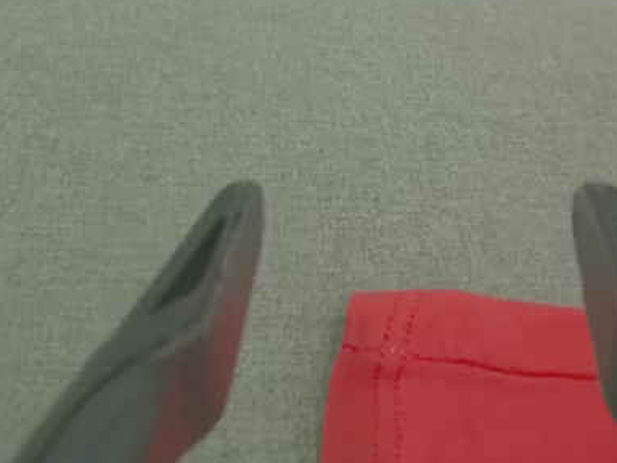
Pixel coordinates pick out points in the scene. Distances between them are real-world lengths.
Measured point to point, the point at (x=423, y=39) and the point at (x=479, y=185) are 8.0cm apart.
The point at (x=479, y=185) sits 23.3cm from the camera.
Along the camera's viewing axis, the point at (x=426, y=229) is 22.1cm out.
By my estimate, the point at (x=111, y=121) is 23.8cm from the camera.
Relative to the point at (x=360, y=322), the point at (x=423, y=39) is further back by 9.1cm.
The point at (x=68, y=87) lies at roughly 24.7cm from the camera.
